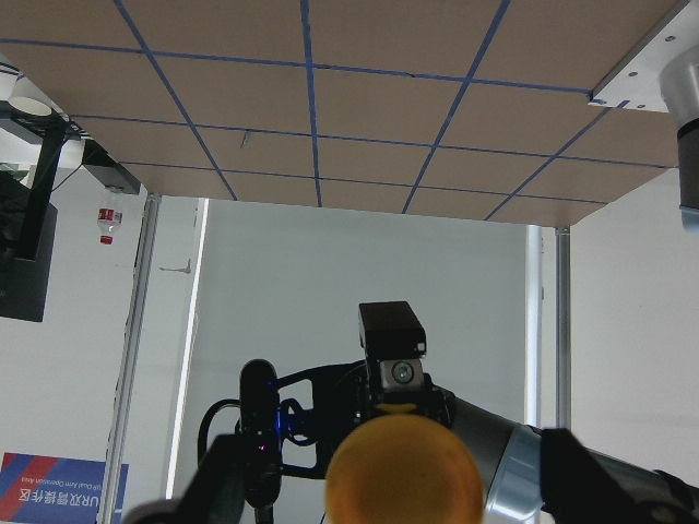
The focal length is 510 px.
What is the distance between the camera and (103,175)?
1.33m

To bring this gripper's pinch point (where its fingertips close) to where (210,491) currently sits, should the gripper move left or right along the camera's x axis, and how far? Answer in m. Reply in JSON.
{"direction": "left", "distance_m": 0.044}

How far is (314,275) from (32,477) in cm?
157.4

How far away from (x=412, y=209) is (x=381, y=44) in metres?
0.74

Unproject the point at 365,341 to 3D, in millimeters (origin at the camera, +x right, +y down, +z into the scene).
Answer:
(6, 36, 232)

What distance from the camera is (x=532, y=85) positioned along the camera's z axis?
765 millimetres

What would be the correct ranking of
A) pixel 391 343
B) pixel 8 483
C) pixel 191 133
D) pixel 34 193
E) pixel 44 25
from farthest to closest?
1. pixel 8 483
2. pixel 34 193
3. pixel 191 133
4. pixel 44 25
5. pixel 391 343

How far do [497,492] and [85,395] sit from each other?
2429 millimetres

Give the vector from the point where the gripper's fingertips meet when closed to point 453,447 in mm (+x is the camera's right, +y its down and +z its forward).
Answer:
(13, -12, -34)

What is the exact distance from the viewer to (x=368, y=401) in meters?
0.26

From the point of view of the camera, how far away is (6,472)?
2.29m

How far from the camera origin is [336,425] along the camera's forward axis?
1.003ft

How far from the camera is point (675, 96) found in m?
0.67

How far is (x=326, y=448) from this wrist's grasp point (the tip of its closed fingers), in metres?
0.16

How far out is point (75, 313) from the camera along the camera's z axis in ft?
7.92

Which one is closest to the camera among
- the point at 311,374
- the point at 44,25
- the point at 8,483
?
the point at 311,374

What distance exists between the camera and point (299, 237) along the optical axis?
2441 mm

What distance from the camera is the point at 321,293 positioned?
2.40 meters

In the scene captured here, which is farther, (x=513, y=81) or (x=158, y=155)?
(x=158, y=155)

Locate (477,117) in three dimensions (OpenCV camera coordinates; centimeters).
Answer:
(21.7, -25.0, 87.7)

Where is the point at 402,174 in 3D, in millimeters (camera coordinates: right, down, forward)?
(116, -202, 1164)

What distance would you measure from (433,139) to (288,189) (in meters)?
0.47

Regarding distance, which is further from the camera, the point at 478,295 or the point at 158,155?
the point at 478,295

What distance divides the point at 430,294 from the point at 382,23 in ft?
6.06

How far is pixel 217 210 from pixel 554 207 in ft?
5.37

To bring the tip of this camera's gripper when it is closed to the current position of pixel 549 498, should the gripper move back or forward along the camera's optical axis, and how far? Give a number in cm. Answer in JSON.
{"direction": "back", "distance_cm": 1.9}

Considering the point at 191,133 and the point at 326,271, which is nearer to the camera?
the point at 191,133
